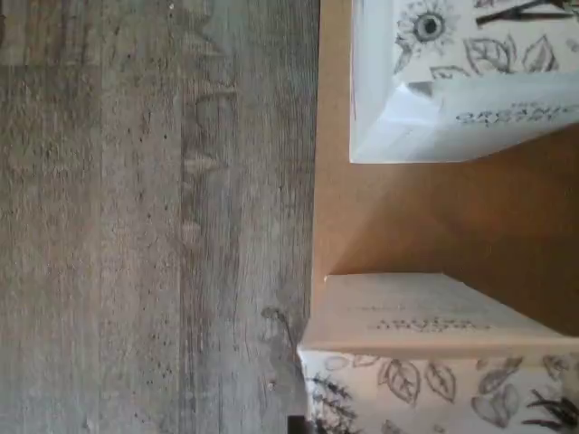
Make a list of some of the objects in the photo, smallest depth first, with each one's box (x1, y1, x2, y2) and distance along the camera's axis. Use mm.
white floral box: [350, 0, 579, 163], 121 mm
brown cardboard sheet: [312, 0, 579, 335], 302 mm

